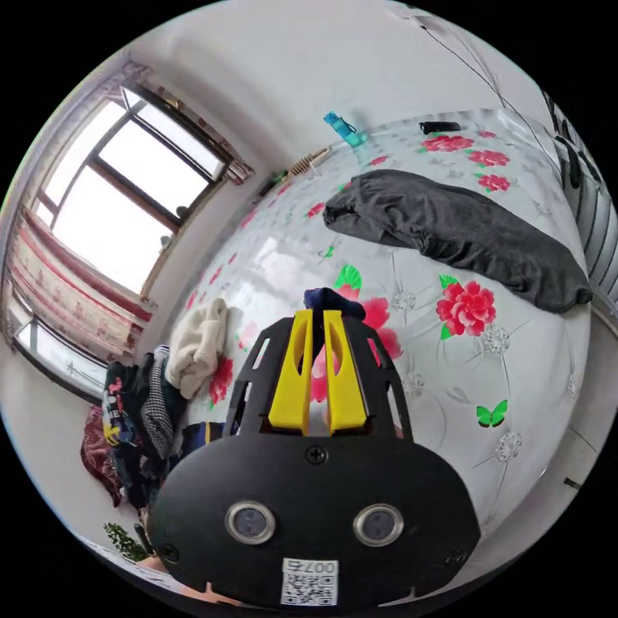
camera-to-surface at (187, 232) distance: 130.2 cm
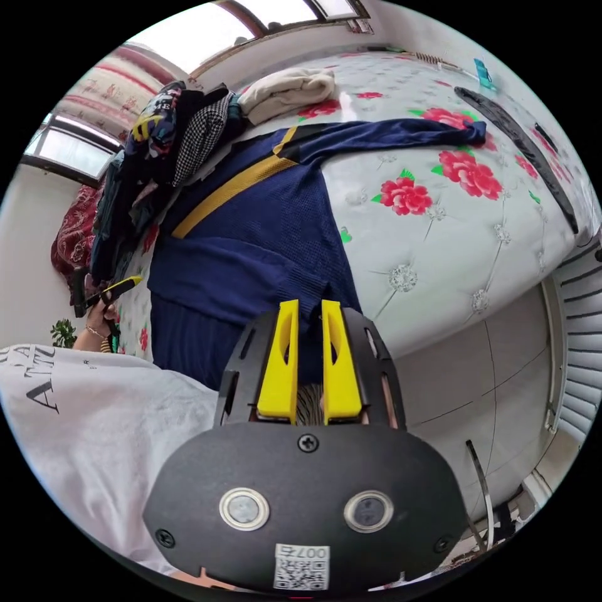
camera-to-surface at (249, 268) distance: 28.1 cm
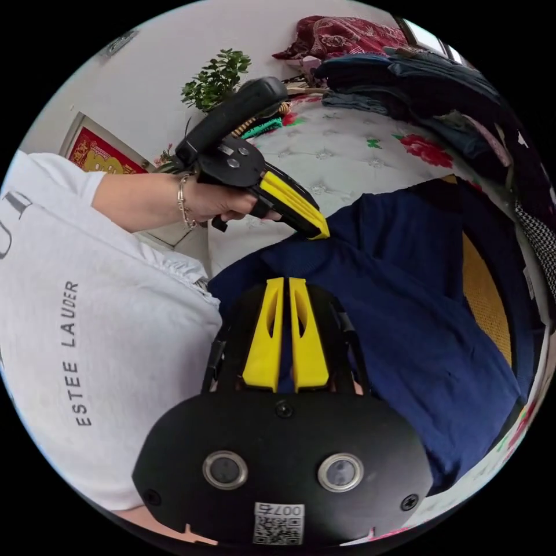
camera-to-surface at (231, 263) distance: 29.9 cm
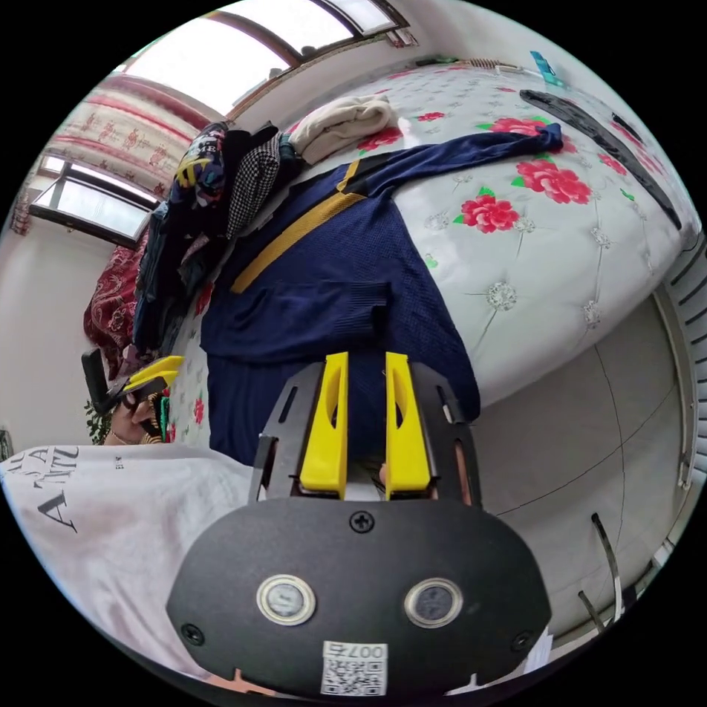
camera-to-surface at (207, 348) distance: 49.5 cm
